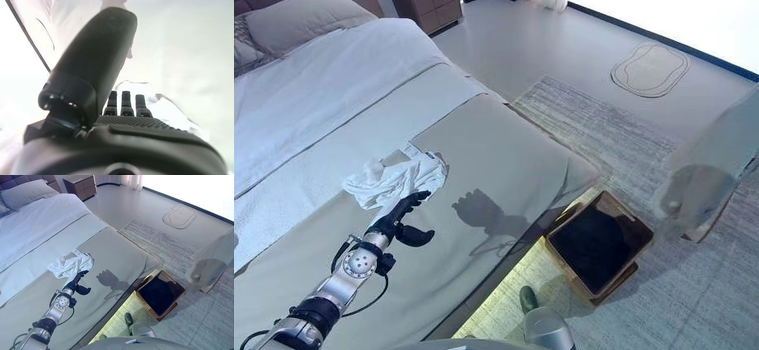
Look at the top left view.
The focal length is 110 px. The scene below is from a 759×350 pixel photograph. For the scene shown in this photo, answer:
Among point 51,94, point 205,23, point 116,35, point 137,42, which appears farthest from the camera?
point 137,42

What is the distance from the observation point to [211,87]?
254 mm

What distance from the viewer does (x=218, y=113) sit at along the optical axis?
0.268m

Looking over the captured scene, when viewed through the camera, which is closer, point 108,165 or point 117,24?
point 108,165

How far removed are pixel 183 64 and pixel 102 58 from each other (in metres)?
0.286

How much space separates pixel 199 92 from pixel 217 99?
37 millimetres

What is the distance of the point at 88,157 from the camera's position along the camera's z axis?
50 mm

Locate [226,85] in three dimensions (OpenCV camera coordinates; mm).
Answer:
(250, -4, 232)

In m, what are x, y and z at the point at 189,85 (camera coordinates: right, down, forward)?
(0.208, -0.002, 0.284)

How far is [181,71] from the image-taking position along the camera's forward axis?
11.13 inches

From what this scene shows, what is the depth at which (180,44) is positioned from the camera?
10.37 inches

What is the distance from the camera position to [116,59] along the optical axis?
0.227 feet

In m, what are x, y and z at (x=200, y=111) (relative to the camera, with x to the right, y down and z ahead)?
(0.246, 0.066, 0.295)

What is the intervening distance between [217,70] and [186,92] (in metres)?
0.086

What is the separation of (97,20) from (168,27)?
0.883 ft

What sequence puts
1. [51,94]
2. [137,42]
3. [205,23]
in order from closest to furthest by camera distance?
[51,94], [205,23], [137,42]

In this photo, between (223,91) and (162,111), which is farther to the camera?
(162,111)

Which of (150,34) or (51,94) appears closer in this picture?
(51,94)

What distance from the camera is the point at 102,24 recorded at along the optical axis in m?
0.070

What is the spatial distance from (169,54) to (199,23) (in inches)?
3.26

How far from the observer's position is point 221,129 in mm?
284

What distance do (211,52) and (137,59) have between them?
177 mm

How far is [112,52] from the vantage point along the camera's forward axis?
6.6 centimetres
